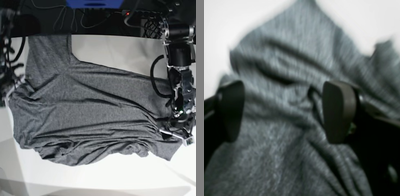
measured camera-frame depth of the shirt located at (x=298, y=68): 20.3 centimeters.
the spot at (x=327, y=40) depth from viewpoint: 21.8 centimeters.
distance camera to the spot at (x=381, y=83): 21.7 centimeters.
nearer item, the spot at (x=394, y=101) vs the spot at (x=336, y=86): The spot at (x=336, y=86).
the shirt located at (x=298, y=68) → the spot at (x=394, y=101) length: 13.8 centimeters.
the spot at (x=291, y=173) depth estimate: 18.2 centimeters.
